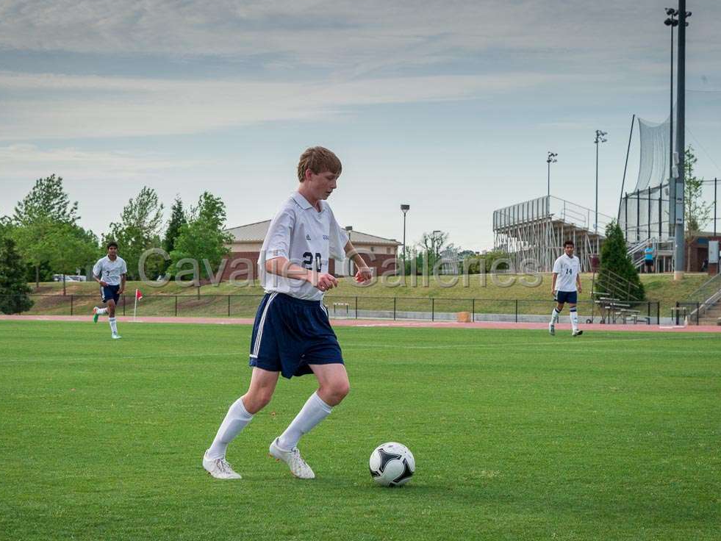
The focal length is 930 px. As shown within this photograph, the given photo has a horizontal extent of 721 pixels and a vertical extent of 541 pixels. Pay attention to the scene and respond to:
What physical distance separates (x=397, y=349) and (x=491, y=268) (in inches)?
2244

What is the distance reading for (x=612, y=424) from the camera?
8915 mm

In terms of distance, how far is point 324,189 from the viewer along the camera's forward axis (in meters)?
6.25

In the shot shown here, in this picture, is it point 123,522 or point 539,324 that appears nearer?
point 123,522

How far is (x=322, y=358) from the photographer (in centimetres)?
621

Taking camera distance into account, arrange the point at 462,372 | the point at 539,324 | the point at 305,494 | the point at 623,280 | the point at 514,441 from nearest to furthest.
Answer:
1. the point at 305,494
2. the point at 514,441
3. the point at 462,372
4. the point at 539,324
5. the point at 623,280

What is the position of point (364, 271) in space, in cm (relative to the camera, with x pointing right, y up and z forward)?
(3, -1, 680)

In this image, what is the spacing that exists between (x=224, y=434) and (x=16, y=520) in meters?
1.67

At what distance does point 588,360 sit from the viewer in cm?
1735

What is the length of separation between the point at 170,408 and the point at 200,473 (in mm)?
3691

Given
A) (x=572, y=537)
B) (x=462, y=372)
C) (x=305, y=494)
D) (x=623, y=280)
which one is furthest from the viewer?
(x=623, y=280)

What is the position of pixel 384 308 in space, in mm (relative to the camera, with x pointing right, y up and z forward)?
(1348, -2175, 53544)

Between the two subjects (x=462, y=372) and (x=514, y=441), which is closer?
(x=514, y=441)

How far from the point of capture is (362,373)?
1466 centimetres

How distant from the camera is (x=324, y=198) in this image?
6.41 m

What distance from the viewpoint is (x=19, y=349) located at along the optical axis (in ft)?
65.2

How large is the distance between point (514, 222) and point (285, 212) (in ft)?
211

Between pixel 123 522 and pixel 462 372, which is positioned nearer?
pixel 123 522

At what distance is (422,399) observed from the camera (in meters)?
11.0

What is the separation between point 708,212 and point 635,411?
173 ft

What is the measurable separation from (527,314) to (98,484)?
1626 inches

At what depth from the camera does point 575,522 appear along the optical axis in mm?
5086

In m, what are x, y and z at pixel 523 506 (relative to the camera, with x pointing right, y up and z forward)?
(0.95, -1.38, 5.46)
